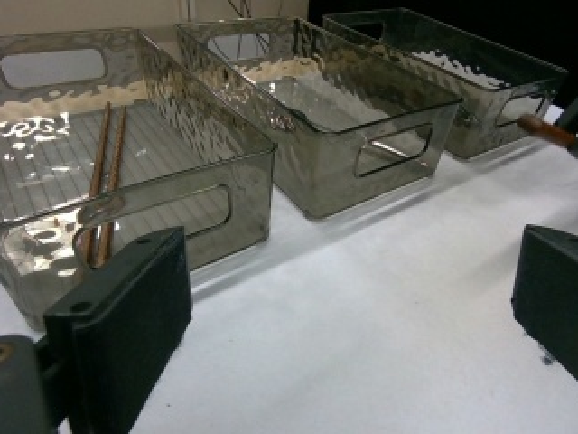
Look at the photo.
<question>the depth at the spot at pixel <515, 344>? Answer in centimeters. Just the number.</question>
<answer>22.7</answer>
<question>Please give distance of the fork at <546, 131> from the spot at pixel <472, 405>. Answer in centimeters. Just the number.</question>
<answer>20.0</answer>
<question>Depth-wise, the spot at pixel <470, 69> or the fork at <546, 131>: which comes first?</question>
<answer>fork at <546, 131></answer>
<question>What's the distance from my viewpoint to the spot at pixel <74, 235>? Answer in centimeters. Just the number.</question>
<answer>19.4</answer>
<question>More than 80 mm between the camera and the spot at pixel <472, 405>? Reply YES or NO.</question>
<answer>YES.</answer>
